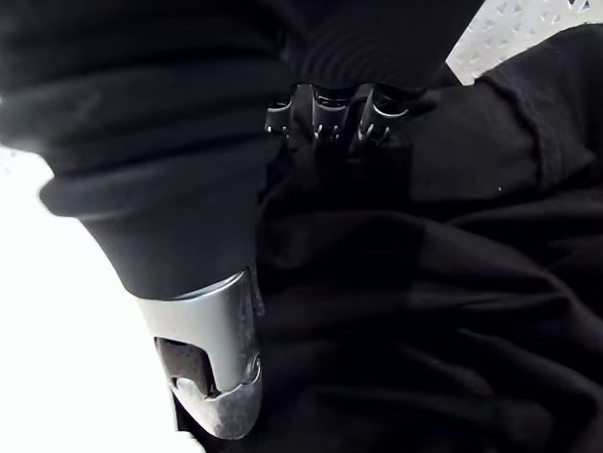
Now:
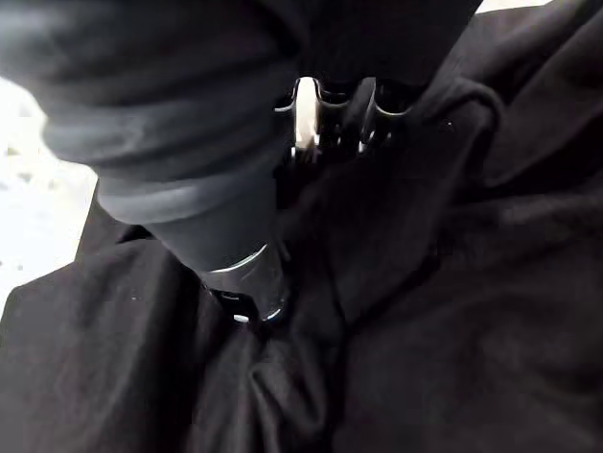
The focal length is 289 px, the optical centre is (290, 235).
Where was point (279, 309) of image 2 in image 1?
on the gripper
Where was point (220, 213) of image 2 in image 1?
on the gripper
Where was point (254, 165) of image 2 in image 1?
on the gripper
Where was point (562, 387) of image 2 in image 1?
out of view
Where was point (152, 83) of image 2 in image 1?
on the gripper
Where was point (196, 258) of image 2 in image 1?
on the gripper
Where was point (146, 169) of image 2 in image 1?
on the gripper
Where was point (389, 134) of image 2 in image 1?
on the gripper
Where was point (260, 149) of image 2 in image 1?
on the gripper
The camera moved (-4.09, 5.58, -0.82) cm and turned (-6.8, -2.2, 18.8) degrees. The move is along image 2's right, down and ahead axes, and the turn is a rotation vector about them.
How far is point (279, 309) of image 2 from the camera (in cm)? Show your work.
Match in image 1: it moves with the camera, so can't triangulate
Depth ≈ 9.3 cm
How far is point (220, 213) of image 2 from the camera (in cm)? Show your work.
Match in image 1: it moves with the camera, so can't triangulate
Depth ≈ 6.5 cm
